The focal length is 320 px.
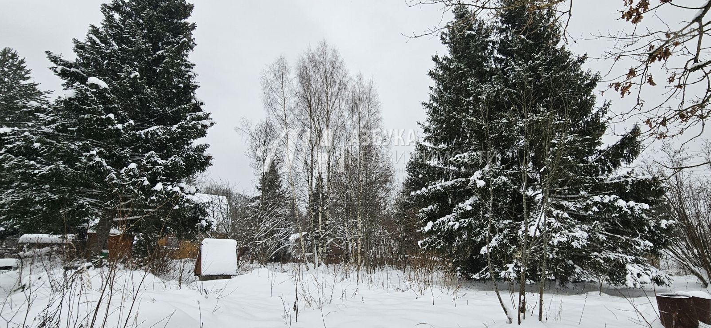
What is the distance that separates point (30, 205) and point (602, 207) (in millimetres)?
12612

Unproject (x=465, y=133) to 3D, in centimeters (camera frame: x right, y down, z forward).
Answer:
(264, -73, 753)

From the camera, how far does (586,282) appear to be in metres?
7.38

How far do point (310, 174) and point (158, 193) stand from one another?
5.49 meters

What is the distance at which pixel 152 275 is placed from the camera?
5.84 meters

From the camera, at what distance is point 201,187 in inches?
1055

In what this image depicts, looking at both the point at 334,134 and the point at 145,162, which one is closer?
the point at 145,162

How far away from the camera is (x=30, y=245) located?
7772 millimetres

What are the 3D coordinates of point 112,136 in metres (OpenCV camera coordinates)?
(-5.90, -0.68, 8.33)

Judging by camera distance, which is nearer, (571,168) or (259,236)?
(571,168)

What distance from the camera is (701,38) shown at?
5.66 ft

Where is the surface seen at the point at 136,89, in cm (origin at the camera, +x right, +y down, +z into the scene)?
(-602, -207, 933)

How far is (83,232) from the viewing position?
9.39 metres

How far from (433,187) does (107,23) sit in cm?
1057

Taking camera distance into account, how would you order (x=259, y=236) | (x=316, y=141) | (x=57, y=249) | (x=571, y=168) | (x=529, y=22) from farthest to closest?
(x=259, y=236) → (x=316, y=141) → (x=571, y=168) → (x=57, y=249) → (x=529, y=22)

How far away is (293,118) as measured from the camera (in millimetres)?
13175

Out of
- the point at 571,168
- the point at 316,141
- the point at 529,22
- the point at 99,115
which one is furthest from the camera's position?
the point at 316,141

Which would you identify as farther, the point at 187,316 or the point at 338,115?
the point at 338,115

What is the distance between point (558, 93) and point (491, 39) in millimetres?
4674

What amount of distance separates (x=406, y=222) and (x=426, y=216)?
5.39 m

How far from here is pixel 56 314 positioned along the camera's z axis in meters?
2.68

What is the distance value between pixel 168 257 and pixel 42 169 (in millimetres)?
3519

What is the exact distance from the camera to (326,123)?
1296 centimetres
